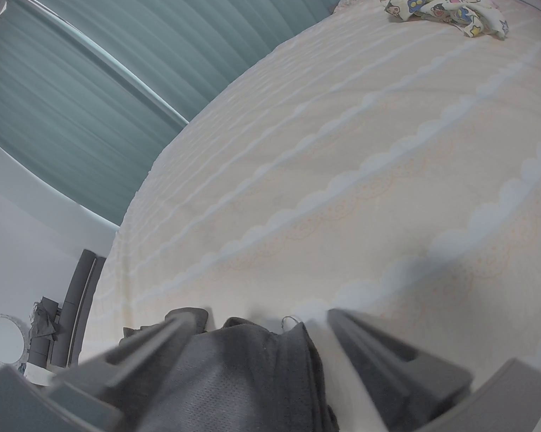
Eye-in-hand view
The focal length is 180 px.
the surface at [204, 274] vs the surface at [236, 121] nearer: the surface at [204, 274]
the surface at [163, 220] vs the surface at [91, 229] nearer: the surface at [163, 220]
the surface at [185, 121] vs the surface at [419, 178] nearer: the surface at [419, 178]
depth reading for the surface at [96, 215]: 62 in
line length the surface at [204, 274] to the surface at [185, 121]: 60 in
